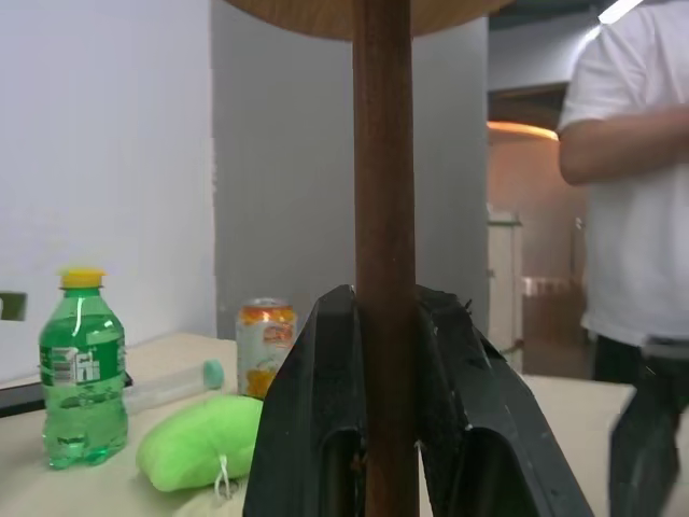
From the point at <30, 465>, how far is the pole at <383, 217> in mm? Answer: 409 millimetres
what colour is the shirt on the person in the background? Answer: The shirt is white.
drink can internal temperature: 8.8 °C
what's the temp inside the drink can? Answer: The drink can is at 8.8 °C inside.
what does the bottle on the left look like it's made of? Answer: Clear green plastic
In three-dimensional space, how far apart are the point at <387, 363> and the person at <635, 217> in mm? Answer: 770 millimetres
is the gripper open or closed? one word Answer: Closed
